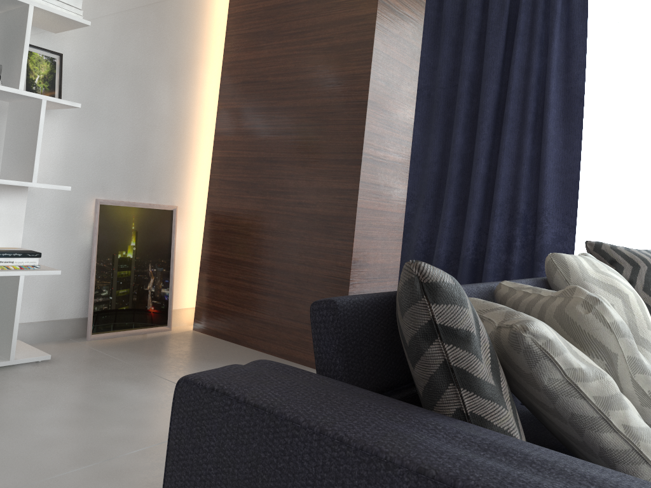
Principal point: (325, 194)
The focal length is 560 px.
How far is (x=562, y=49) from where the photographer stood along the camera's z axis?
3737 mm

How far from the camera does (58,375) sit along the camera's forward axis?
2.20m

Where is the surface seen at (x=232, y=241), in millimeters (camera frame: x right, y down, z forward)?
(-512, 260, 3084)

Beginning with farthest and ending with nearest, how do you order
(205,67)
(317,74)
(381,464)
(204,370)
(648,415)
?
1. (205,67)
2. (317,74)
3. (204,370)
4. (648,415)
5. (381,464)

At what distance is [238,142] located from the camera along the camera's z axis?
3.13 metres

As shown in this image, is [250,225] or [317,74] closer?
[317,74]

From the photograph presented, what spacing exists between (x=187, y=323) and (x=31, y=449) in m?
1.76

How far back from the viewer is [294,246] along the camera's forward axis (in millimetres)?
2817

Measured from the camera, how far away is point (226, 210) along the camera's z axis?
314cm

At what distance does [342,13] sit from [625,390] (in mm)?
2172

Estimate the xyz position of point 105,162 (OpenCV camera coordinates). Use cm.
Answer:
(-112, -16, 285)

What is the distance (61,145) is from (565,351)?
2.48 meters

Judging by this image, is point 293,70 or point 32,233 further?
point 293,70

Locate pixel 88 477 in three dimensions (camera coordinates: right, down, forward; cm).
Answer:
(-61, 73, 145)

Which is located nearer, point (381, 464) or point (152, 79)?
point (381, 464)

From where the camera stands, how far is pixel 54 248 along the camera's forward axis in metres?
2.67

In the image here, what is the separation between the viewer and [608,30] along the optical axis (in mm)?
3655

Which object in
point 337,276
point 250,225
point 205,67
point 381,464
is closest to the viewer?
point 381,464

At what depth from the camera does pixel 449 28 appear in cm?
419

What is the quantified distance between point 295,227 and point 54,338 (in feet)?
4.16

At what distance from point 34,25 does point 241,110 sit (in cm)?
108

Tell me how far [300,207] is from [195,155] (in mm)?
857

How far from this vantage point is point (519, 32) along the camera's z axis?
12.6ft
